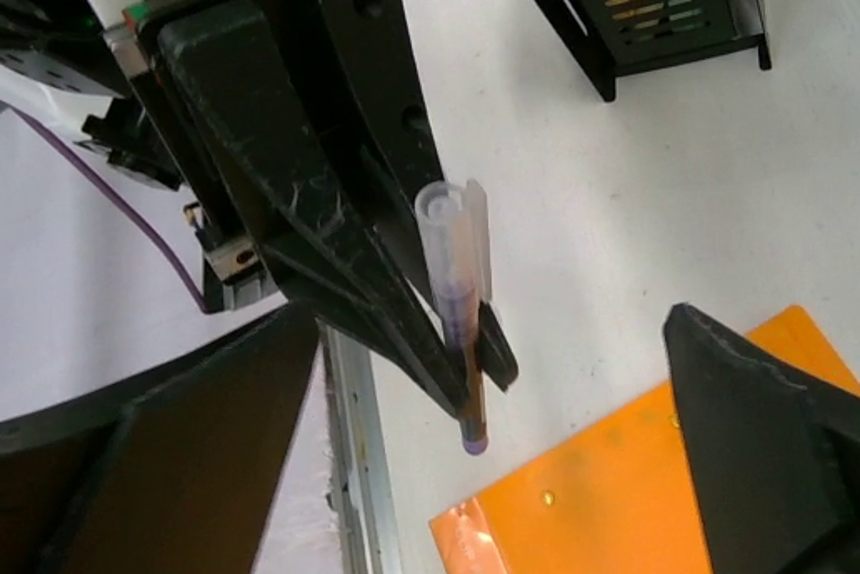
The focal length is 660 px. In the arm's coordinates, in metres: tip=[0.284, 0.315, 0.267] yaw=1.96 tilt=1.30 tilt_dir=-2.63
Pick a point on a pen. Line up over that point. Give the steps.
Pen: pixel (455, 272)
Going straight down, the gripper lands at: (693, 428)
Error right in the image ≈ -0.011 m
Error up in the image ≈ 0.013 m
Image right, in the arm's axes = (cos(yaw), sin(yaw)) = (cos(1.96), sin(1.96)) = (-0.379, 0.925)
Image up, in the arm's axes = (-sin(yaw), cos(yaw)) = (-0.925, -0.379)
Move = error right × image right + error up × image up = -0.011 × (-0.379, 0.925) + 0.013 × (-0.925, -0.379) = (-0.008, -0.015) m
New position = tip + move = (0.284, 0.315) + (-0.008, -0.015) = (0.276, 0.300) m
Length of the move = √((-0.008)² + (-0.015)²) = 0.017 m
Lined up before moving (within 0.02 m)? 0.017 < 0.02, so yes
